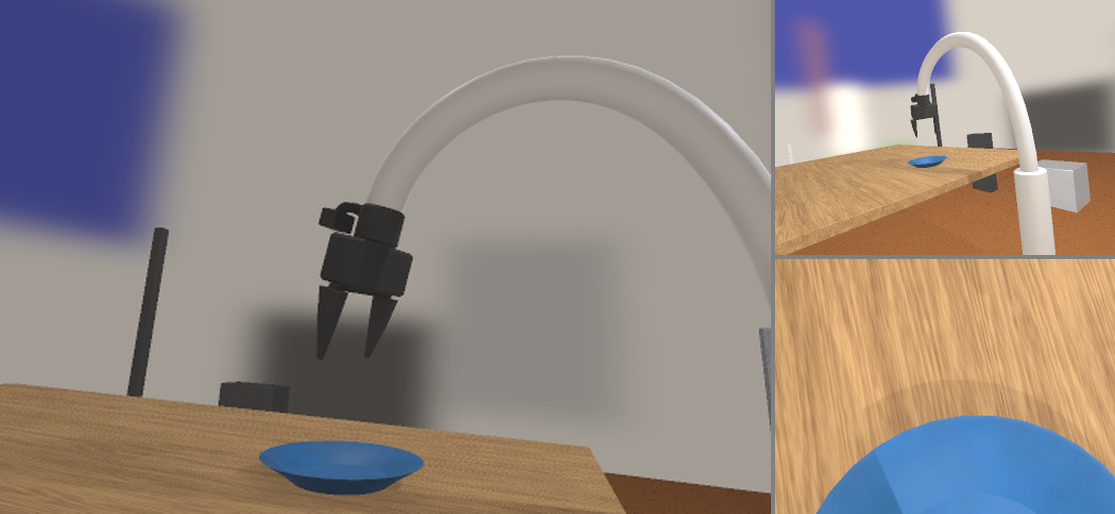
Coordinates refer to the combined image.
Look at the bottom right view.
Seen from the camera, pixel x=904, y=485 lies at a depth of 10.7 in.
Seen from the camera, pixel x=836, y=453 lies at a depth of 11.4 in.
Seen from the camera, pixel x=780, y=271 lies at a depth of 12.7 in.
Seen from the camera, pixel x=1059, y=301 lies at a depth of 12.3 in.
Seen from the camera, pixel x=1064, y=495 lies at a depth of 10.6 in.
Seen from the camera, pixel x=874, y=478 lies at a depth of 10.5 in.
